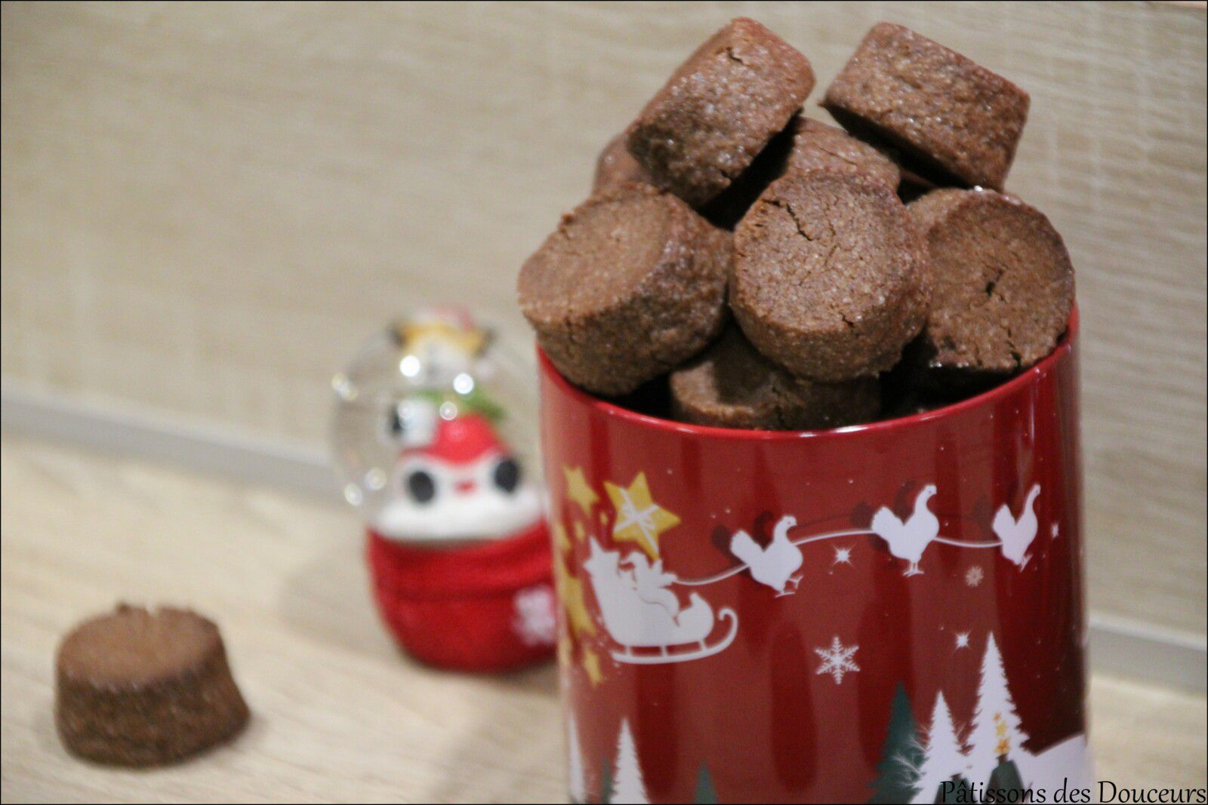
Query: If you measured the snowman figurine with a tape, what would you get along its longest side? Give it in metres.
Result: 0.071 metres
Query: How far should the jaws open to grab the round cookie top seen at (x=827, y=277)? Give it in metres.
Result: 0.030 metres
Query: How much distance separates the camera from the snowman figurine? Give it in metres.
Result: 0.434 metres
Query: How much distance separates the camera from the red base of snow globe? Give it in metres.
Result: 0.433 metres
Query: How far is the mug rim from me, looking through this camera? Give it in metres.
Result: 0.316 metres
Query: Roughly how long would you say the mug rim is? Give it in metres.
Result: 0.074 metres
